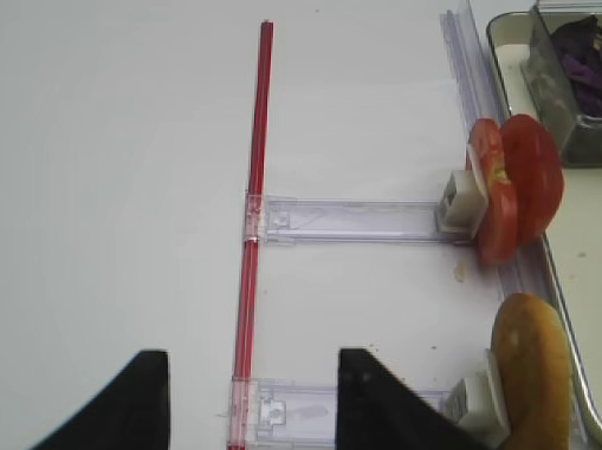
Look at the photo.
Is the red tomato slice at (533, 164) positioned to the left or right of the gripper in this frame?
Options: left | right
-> right
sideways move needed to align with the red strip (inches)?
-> Left 0.1 in.
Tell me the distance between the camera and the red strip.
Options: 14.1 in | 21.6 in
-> 14.1 in
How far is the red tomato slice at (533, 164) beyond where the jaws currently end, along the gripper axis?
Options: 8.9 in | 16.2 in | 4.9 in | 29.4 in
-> 8.9 in
